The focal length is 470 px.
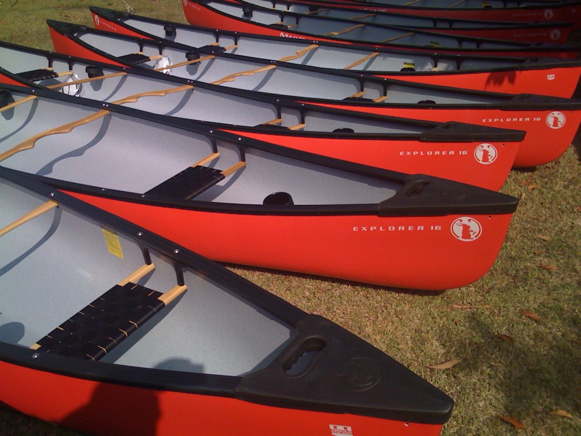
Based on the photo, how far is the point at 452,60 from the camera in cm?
684

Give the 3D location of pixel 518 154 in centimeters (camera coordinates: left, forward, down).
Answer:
(-259, 538, -72)

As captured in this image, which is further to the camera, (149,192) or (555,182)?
(555,182)

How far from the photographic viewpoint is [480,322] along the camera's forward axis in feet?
11.7

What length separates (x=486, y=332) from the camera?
349 cm

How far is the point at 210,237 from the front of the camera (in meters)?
3.92

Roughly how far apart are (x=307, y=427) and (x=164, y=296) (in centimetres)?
128

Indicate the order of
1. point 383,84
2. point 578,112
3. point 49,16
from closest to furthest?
point 578,112
point 383,84
point 49,16

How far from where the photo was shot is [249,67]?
6949 millimetres

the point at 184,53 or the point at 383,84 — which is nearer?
the point at 383,84

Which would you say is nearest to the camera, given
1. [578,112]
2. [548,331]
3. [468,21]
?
[548,331]

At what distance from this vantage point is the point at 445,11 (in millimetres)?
10539

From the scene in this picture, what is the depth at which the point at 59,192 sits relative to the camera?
11.6 feet

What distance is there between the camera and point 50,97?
17.7 feet

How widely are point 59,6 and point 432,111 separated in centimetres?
1335

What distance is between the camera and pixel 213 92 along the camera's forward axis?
5824 millimetres

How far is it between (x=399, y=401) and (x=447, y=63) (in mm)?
6105

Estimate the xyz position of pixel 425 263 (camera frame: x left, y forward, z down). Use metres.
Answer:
(-1.01, 3.54, 0.34)

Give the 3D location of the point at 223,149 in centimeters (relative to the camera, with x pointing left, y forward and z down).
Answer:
(65, 462, -67)

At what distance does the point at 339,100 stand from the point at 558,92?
9.97ft

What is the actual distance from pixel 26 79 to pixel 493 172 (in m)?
5.92

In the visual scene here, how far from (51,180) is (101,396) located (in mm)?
2312

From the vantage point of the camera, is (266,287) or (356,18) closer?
(266,287)
